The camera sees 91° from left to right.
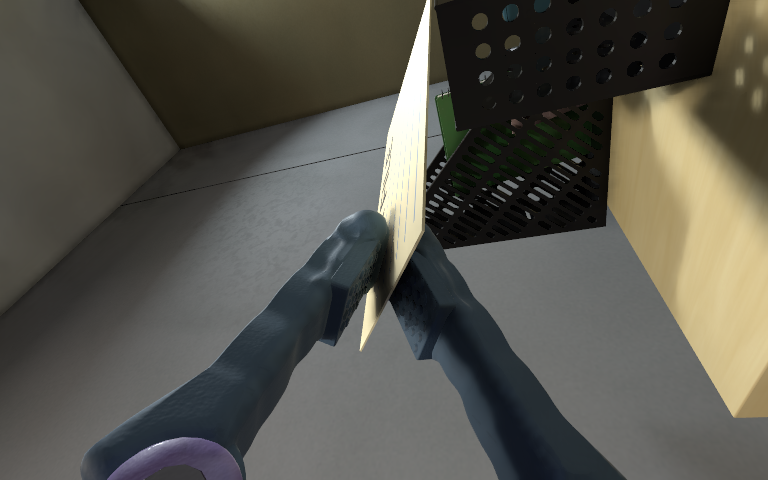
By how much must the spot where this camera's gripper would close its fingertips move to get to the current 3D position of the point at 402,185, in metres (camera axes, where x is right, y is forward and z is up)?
(0.006, -0.018, 0.020)

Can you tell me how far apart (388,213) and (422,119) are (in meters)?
0.041

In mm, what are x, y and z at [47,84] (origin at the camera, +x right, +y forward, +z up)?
(-1387, 1550, 641)

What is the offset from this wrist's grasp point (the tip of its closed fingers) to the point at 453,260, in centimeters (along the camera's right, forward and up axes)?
(16.2, 73.6, -4.5)

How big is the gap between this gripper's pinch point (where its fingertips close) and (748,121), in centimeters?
26.8

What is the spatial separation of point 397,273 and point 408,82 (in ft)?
0.335

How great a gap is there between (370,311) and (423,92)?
7.4cm

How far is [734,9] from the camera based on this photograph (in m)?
0.237

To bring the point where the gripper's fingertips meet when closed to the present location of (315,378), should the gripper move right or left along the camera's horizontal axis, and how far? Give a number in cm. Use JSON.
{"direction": "left", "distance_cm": 13.4}

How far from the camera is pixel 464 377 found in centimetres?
9.5

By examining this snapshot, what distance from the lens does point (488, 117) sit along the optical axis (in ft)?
1.000

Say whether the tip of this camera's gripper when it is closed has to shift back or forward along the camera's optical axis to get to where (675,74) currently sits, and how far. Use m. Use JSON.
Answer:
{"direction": "forward", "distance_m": 0.135}

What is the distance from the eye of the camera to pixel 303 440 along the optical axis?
64.6 centimetres

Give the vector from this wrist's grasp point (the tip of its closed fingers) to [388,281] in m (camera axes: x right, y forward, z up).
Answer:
(0.002, -0.029, -0.009)

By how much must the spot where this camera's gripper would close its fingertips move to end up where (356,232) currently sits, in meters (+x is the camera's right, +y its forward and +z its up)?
(-0.008, -0.020, 0.005)

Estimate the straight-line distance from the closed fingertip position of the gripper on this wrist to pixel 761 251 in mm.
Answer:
272

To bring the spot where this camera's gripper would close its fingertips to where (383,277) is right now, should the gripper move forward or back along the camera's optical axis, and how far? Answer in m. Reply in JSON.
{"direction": "back", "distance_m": 0.018}

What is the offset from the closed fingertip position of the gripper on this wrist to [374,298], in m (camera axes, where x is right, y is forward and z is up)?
(-0.003, -0.007, -0.017)

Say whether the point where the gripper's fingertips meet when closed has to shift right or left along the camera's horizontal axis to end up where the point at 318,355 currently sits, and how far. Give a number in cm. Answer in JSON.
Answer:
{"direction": "left", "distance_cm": 13.5}

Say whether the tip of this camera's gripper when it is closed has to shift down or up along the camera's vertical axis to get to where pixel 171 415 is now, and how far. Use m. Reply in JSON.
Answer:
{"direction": "down", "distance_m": 0.025}
